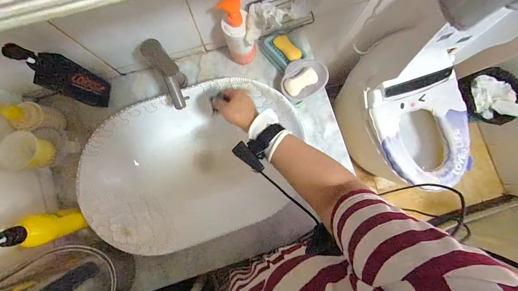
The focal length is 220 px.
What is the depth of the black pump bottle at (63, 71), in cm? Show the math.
Opposite edges: (1, 48), (110, 96)
Physical size ≈ 27.3 cm
Size in pixels = √((110 − 1)² + (96 − 48)²) = 119 px
Distance = focal length × physical size / size in pixels = 220 × 27.3 / 119 = 50.5 cm
